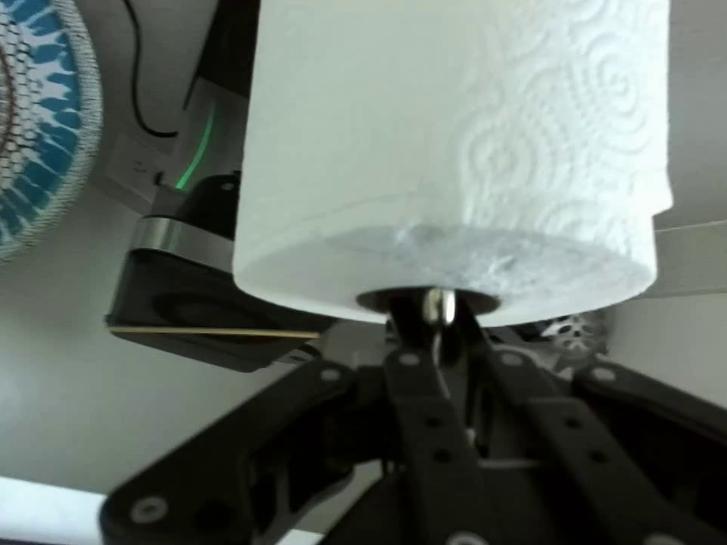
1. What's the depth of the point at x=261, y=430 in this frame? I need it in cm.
10.0cm.
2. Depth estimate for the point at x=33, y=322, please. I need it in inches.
27.9in.
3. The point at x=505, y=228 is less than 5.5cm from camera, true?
No.
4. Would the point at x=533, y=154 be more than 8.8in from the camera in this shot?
No.
